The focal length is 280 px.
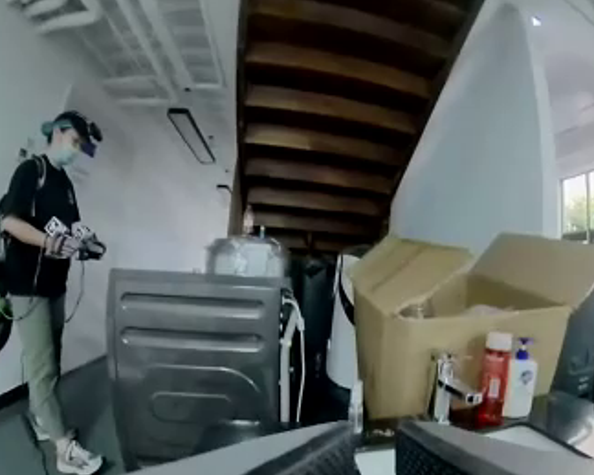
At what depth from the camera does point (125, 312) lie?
75.2cm

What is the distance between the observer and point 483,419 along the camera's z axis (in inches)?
17.48

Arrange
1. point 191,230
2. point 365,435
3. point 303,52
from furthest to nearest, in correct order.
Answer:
point 191,230, point 303,52, point 365,435

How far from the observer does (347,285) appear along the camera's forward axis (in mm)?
1549

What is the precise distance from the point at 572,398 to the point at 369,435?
649 millimetres

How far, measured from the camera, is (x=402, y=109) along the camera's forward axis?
1.844m

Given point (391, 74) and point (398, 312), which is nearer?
point (398, 312)

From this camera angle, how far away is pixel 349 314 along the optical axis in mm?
1485

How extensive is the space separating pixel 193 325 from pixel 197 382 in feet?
0.534

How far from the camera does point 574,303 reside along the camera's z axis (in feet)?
1.664

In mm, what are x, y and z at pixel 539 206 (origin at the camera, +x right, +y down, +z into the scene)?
(950, -170, 845)

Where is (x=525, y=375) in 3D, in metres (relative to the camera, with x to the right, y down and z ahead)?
(0.517, 0.310, 0.441)

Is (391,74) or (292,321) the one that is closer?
(292,321)

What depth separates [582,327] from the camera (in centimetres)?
83.1

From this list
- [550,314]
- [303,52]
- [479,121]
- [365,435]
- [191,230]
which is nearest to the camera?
[365,435]

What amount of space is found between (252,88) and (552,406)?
2.211 m

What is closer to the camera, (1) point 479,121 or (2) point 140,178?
(1) point 479,121

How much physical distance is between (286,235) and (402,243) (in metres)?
1.884

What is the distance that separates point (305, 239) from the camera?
8.905 feet

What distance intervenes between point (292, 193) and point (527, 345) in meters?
2.168

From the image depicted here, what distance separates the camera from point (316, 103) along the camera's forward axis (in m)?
1.823

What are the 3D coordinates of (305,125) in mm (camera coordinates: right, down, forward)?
(39, -815, 2024)

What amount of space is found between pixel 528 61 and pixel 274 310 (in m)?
1.561
